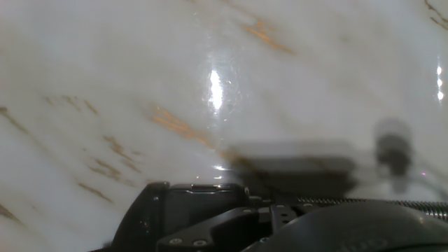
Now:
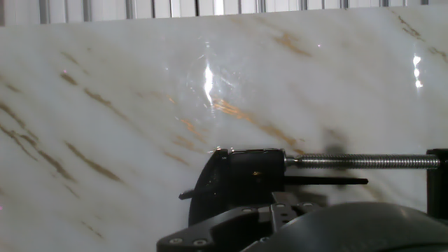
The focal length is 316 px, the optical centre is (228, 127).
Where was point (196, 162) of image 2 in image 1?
[123, 199]
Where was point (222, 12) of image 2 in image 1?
out of view
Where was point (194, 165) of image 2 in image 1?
[120, 204]
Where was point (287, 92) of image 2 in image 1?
[259, 104]
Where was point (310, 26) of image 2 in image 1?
[295, 11]
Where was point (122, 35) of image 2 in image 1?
[30, 16]
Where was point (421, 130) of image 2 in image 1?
out of view
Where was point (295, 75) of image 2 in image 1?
[272, 81]
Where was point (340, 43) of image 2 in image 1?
[338, 36]
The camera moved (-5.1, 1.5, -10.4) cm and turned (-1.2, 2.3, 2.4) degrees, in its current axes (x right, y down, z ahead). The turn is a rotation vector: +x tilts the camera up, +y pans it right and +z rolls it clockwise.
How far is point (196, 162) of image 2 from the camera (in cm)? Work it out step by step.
Same point in image 1: (123, 199)
Lens distortion: small
Corrected for the turn = (123, 199) rotated by (1.2, -2.3, -2.4) degrees = (112, 198)
Shift in x = 112 - 196 = -84 px
Pixels from centre = 112 - 228 = -116 px
Depth = (focal length * move right - pixels from centre * move ahead) / shift = (316 * (-5.1) - (-116) * (-10.4)) / (-84) = (-1611.6 - 1206.4) / (-84) = -2818 / (-84) = 33.5 cm
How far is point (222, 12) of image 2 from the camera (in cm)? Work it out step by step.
Same point in image 1: out of view, so can't triangulate
Depth: about 34.1 cm
